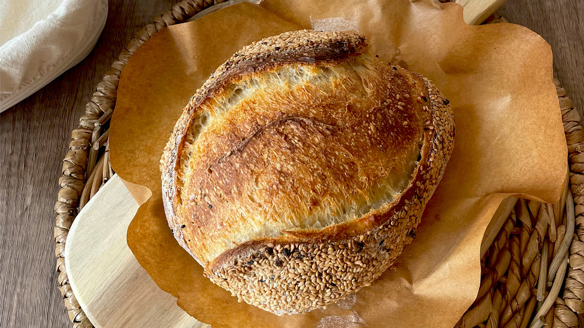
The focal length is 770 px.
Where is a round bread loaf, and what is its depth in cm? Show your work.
Position in the image: (303, 168)
Opposite edges: (196, 258), (418, 74)
Size in the image = √((418 - 196)² + (258 - 74)²) = 288 px
True size ≈ 21.5 cm
Distance = focal length × true size / size in the image = 770 × 21.5 / 288 = 57.5 cm
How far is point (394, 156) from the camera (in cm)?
57.0
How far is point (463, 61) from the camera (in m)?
0.63
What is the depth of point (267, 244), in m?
0.56
